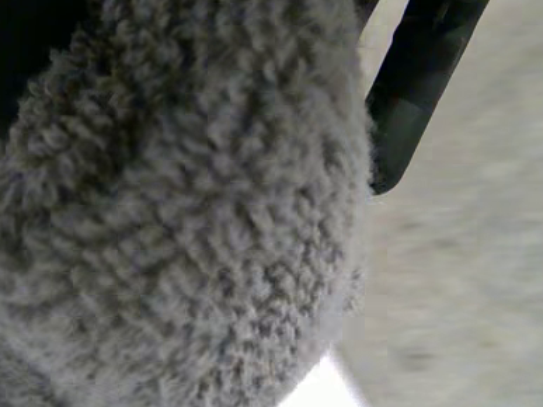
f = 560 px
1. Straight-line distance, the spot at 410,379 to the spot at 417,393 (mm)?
~14 mm
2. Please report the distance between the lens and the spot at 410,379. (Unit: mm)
~589 mm
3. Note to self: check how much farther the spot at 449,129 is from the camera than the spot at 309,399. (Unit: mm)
~186 mm
